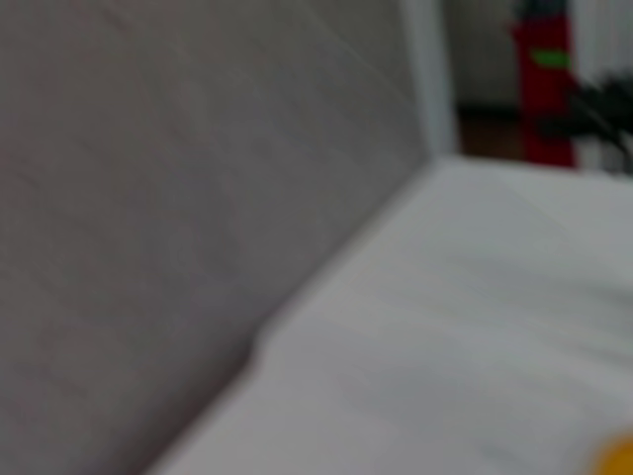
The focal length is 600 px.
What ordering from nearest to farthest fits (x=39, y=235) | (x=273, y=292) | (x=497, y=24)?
(x=39, y=235) → (x=273, y=292) → (x=497, y=24)

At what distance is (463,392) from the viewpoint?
1.657 ft

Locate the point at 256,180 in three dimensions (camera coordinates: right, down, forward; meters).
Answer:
(-0.054, -0.060, 0.609)

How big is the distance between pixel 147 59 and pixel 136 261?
167 mm

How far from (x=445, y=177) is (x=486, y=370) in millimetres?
367

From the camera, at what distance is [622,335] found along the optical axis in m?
0.514

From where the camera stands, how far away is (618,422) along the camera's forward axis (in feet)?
1.463

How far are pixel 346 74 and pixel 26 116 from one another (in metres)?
0.371

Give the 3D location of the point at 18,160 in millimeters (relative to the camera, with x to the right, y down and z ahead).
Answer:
(-204, -56, 426)

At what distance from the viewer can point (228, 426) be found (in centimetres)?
53.7

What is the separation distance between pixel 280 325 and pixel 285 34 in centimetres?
29.8

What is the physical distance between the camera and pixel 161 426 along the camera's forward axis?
0.567 m

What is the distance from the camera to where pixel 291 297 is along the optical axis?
2.204 feet

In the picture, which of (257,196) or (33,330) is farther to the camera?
(257,196)

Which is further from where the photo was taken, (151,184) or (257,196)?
(257,196)

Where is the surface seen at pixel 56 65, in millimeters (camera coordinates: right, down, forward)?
(-181, -125, 435)

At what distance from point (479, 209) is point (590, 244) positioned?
14.5 cm

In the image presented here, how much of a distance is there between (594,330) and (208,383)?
0.362 meters

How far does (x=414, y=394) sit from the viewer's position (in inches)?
20.31

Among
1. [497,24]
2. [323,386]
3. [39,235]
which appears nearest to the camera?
[39,235]

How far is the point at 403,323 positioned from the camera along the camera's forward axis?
1.953 ft

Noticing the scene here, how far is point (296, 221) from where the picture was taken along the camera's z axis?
0.665m
